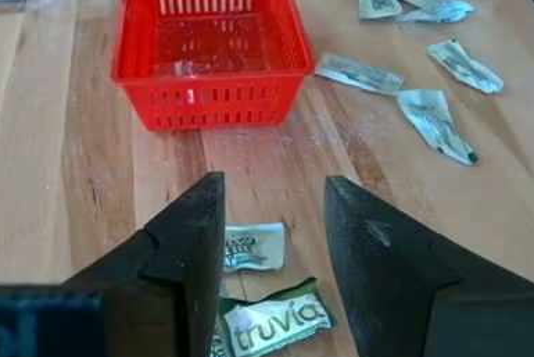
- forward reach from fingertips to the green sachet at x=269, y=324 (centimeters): 6.3
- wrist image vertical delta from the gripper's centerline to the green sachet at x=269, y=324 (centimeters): 10.1 down
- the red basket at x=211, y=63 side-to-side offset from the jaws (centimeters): 3.3 left
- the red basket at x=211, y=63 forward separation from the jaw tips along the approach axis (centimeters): 23.5
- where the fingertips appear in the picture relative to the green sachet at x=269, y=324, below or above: above
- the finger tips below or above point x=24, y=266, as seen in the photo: above
